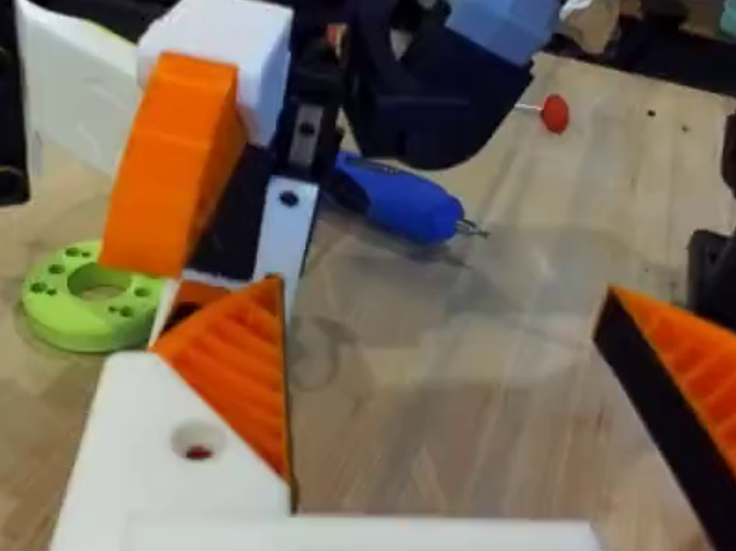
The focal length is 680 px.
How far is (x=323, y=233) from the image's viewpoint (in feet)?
1.675

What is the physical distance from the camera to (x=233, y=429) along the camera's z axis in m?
0.149

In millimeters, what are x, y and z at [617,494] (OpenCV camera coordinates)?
(127, 112, 366)

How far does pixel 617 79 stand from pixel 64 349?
773mm

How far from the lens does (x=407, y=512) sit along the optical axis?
0.332 metres

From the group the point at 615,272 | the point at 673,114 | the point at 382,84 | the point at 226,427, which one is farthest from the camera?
the point at 673,114

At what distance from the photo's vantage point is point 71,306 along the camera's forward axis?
373mm

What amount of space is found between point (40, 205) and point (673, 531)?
1.467ft

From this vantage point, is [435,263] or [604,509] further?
[435,263]

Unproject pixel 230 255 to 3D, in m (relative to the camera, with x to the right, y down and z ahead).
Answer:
(-0.051, -0.007, 0.245)

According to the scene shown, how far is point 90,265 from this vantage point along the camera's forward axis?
16.02 inches

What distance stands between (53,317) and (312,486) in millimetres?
173

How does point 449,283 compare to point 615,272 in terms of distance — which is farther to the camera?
point 615,272

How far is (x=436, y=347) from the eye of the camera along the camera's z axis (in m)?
0.433

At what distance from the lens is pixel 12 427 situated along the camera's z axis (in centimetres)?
32.4

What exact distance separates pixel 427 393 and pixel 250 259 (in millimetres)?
185

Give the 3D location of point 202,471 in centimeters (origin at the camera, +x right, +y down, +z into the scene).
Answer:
(-3.4, 4.0, 13.5)

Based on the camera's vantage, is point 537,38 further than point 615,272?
No

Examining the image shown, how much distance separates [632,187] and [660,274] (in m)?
0.141

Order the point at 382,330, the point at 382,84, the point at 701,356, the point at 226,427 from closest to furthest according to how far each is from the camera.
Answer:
the point at 226,427
the point at 701,356
the point at 382,84
the point at 382,330

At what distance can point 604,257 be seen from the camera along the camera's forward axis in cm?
54.9

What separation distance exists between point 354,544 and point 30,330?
33.3cm

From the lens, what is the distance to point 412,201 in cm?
49.7
